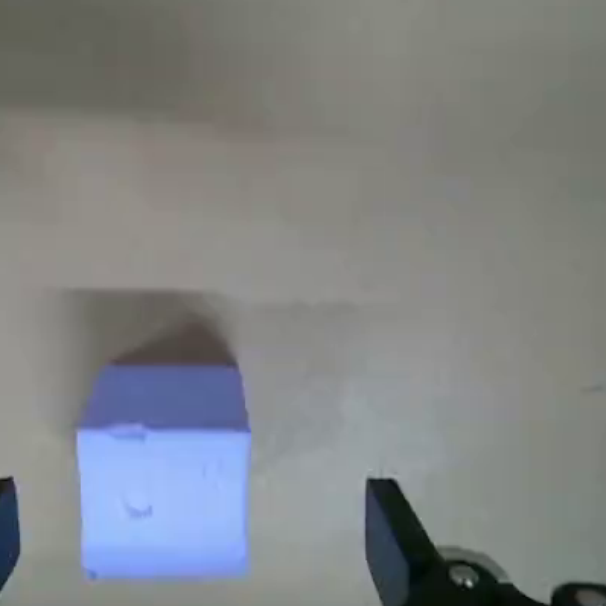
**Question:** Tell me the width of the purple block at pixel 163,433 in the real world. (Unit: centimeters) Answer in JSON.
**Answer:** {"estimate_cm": 5.7}

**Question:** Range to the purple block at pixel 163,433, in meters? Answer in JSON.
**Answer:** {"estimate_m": 0.197}

